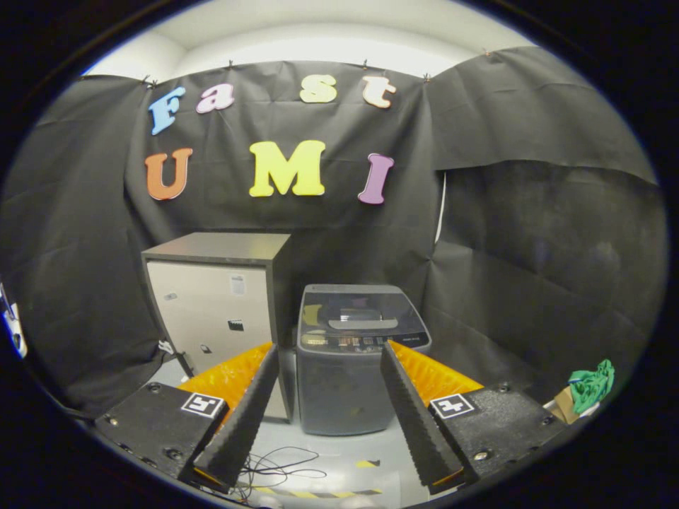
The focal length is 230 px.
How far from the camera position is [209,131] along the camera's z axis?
83.9 cm

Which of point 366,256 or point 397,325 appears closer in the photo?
point 397,325

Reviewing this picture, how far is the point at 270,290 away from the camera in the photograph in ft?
1.64

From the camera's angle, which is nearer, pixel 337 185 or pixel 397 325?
pixel 397 325

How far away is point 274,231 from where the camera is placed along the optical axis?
105.8 cm

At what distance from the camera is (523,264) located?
0.62 metres

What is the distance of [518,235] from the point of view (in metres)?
0.63

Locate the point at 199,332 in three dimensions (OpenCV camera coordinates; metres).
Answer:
(-0.402, 0.257, 0.526)

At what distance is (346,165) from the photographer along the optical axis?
102.9 cm

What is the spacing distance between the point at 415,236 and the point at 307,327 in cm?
76.9

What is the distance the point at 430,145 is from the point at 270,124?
819 millimetres

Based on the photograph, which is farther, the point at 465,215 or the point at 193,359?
the point at 465,215

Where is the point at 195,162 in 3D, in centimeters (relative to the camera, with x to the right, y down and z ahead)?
(-71.0, -52.6, 87.4)

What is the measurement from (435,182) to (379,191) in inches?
11.79

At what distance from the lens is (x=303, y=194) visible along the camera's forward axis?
103.1cm

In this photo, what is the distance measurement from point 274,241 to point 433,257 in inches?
31.81

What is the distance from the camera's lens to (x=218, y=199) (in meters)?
0.96
